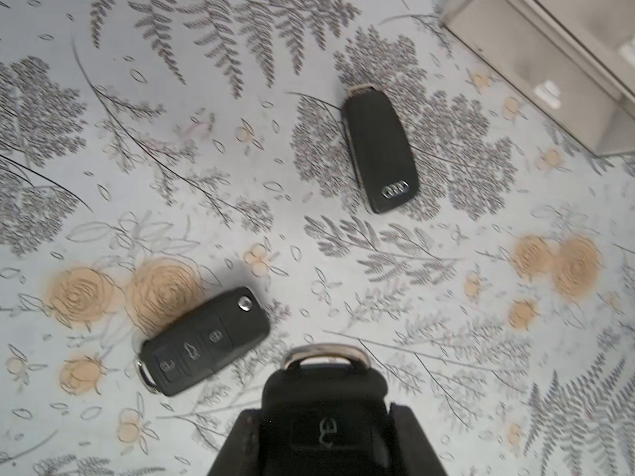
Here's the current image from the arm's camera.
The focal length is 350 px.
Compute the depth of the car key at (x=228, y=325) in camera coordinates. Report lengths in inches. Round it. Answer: 7
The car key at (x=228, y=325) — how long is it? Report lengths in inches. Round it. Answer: 3
